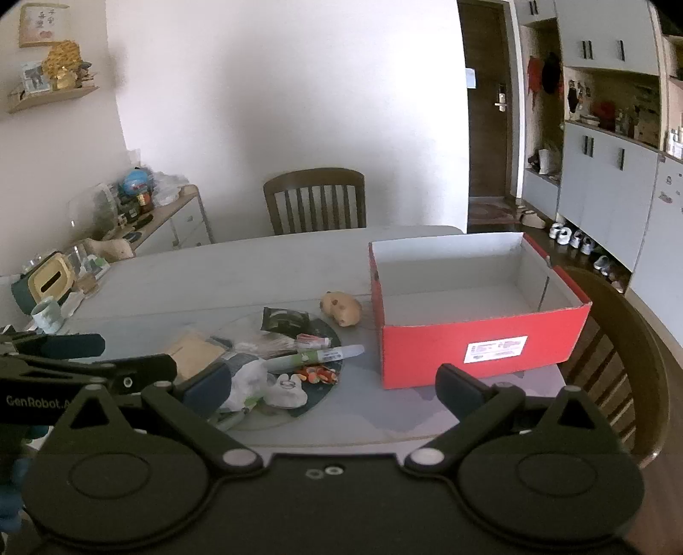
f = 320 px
1. Pretend the robot grabs the tan plush toy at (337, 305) and brings it to the red box at (480, 303). Does the gripper carry it left or right in the frame?
Right.
2. In this photo, with respect to the black snack packet, does the red box at (480, 303) appear left or right?
Right.
3. Is the tan plush toy more than 0.7 inches wide from edge to edge?
Yes.
